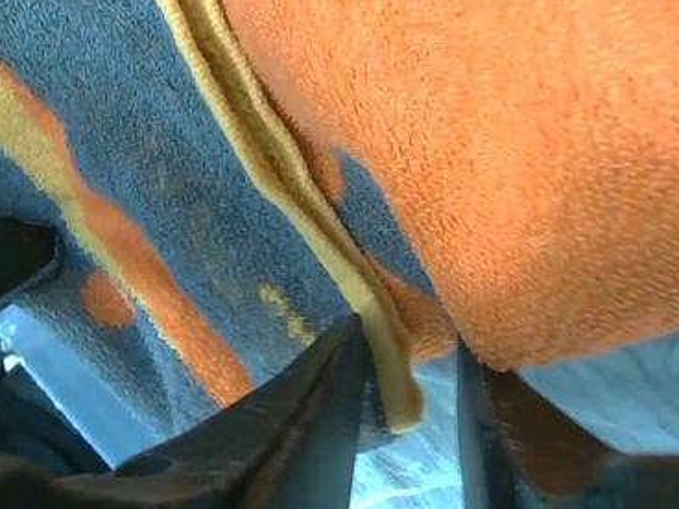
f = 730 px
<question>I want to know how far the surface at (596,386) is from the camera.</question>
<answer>The camera is 13.2 centimeters from the surface at (596,386).</answer>
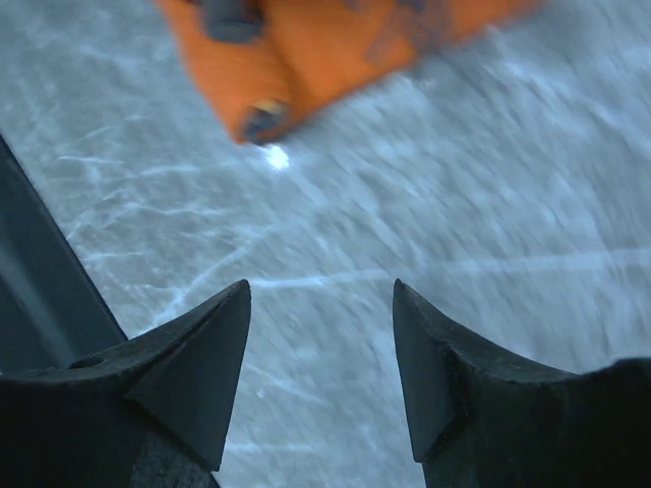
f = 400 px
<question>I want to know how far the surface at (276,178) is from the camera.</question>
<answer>The camera is 25.2 centimeters from the surface at (276,178).</answer>
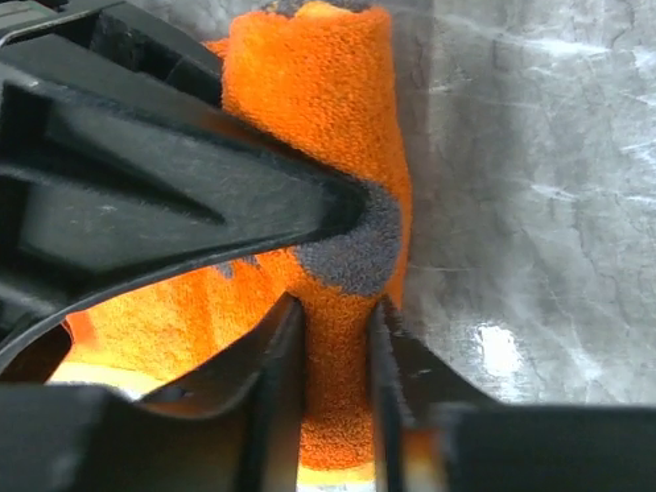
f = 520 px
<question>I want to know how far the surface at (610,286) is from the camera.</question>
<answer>The camera is 13.5 centimeters from the surface at (610,286).</answer>
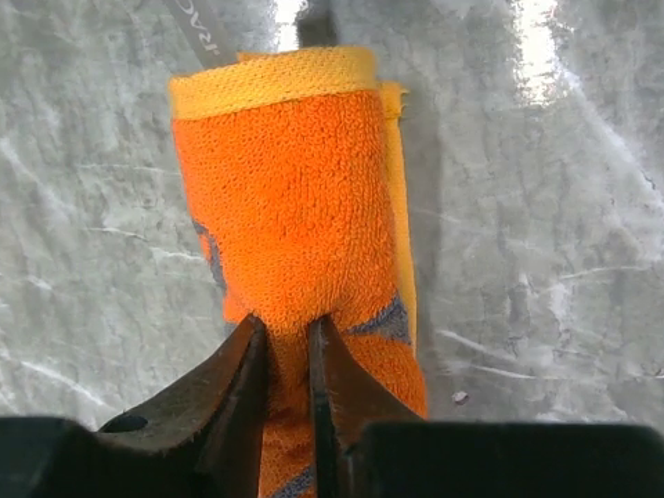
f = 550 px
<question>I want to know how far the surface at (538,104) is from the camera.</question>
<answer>The camera is 15.4 centimeters from the surface at (538,104).</answer>
